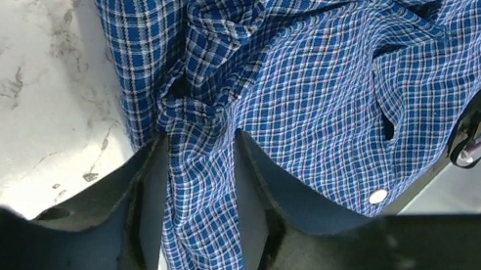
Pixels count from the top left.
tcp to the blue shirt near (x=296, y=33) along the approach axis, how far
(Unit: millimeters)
31 mm.

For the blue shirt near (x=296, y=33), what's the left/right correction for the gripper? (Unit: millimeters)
Right 38 mm.

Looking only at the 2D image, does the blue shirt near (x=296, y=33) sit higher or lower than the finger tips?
Higher.

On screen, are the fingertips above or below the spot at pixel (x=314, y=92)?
Below.

